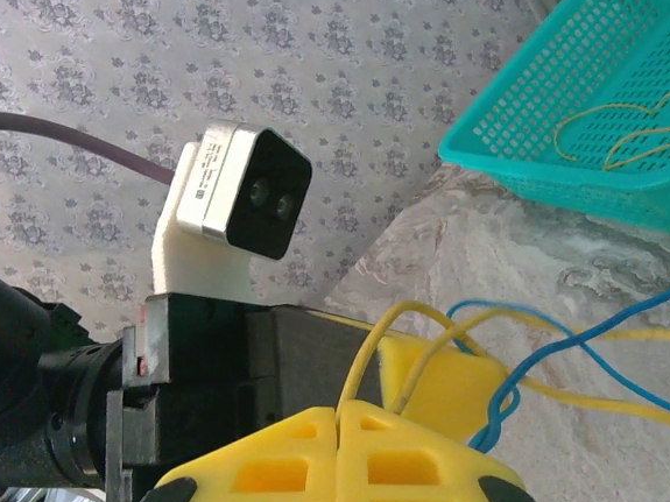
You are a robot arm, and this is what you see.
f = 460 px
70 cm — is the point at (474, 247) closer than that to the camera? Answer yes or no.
yes
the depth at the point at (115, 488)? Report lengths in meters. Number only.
0.114
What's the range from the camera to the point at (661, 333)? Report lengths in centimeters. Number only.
31.3
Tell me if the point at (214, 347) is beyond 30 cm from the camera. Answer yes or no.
no
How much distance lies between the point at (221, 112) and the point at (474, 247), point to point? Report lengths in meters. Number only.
0.370
